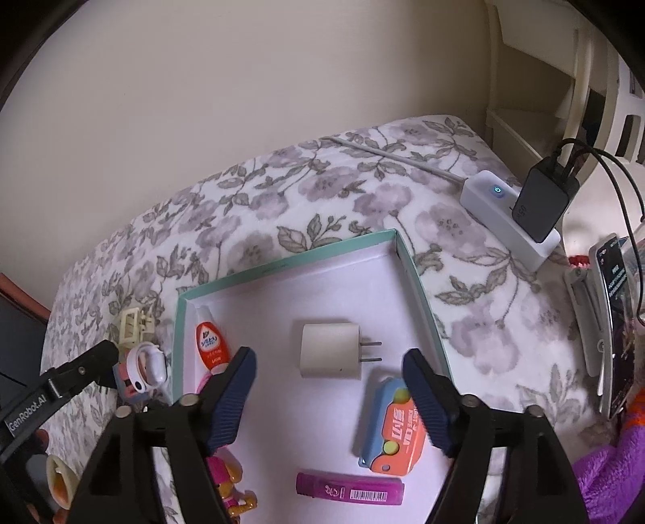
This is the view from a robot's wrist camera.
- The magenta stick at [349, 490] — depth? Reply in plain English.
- It's roughly 5.1 inches from the lens.
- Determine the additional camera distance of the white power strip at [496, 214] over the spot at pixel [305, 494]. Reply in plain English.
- About 2.2 inches.
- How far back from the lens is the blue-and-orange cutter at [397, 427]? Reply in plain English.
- Somewhere near 5.4 inches.
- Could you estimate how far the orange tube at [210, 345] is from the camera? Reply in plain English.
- 8.0 inches or so.
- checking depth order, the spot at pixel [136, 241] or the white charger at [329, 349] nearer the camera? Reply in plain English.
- Should be the white charger at [329, 349].
